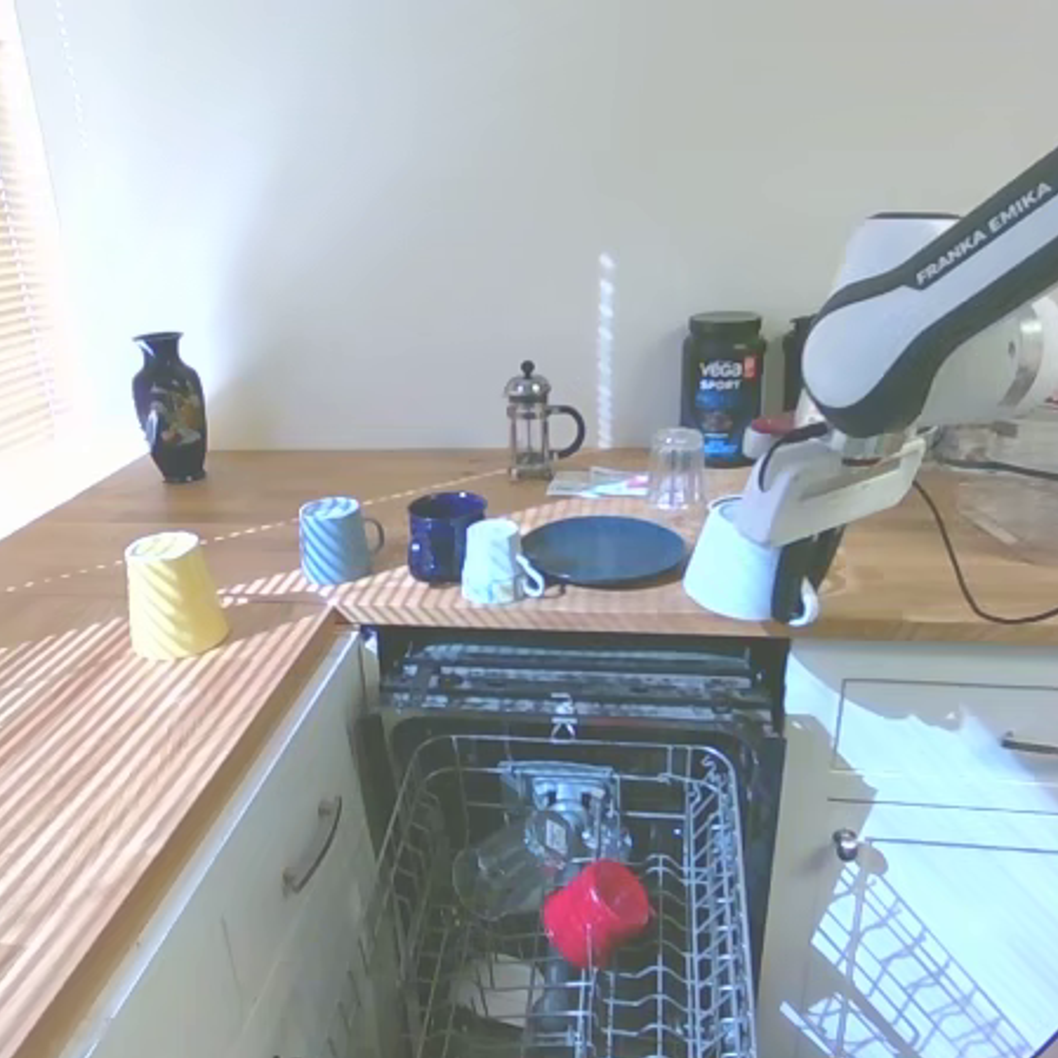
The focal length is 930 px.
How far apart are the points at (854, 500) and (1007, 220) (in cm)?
30.9
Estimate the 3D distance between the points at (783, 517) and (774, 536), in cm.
1.7
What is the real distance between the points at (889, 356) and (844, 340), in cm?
3.2
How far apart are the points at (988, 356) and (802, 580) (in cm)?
27.0
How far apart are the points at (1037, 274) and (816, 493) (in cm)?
26.6
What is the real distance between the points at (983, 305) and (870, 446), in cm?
20.8
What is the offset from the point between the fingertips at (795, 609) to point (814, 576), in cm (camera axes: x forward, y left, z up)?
-3.1, -0.5, 3.1
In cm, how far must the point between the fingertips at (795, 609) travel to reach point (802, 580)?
4.4
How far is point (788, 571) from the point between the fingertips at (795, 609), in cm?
4.5
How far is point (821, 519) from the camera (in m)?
0.77
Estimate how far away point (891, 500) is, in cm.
82.4
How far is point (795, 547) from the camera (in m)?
0.81
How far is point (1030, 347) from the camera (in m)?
0.61
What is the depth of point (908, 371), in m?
0.57
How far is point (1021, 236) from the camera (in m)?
0.51
